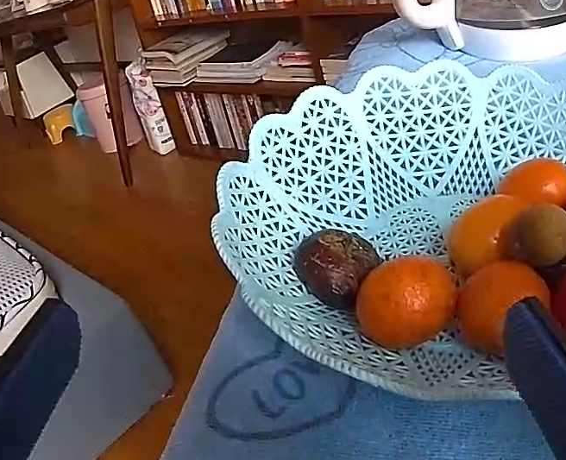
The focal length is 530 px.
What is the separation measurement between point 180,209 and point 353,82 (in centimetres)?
146.4

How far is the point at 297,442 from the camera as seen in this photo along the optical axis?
0.189 m

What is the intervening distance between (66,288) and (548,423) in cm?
108.9

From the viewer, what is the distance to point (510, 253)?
0.197 metres

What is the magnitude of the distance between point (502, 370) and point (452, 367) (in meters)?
0.021

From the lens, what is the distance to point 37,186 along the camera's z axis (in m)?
2.307

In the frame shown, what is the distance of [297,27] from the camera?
1682mm

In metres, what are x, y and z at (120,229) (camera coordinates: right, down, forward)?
(-0.574, 0.006, 1.823)

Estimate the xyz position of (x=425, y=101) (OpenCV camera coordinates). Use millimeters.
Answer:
(83, -73, 294)

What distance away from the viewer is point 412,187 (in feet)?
0.952

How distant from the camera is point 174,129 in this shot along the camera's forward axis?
2152 mm

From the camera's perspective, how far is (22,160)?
103.33 inches

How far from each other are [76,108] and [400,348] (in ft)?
9.020

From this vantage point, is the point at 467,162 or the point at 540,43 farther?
the point at 540,43

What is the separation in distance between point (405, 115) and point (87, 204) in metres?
1.943

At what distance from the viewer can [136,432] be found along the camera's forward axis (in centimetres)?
108.6

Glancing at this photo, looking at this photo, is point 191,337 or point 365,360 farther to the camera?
point 191,337

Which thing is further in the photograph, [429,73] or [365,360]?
[429,73]

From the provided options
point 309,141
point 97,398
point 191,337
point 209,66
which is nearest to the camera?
point 309,141

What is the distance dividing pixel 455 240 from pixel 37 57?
3027mm

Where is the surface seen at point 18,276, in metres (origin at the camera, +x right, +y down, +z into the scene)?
(-0.524, 0.106, 0.967)

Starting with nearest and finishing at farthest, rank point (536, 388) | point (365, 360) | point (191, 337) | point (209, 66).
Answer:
point (536, 388) < point (365, 360) < point (191, 337) < point (209, 66)

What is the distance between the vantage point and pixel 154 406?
1134mm
